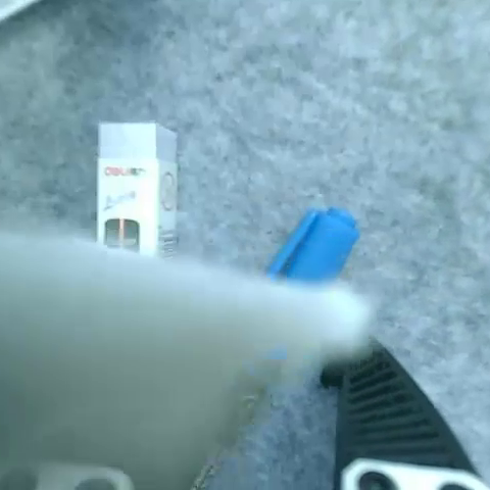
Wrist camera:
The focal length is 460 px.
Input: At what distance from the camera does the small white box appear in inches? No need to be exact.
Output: 4
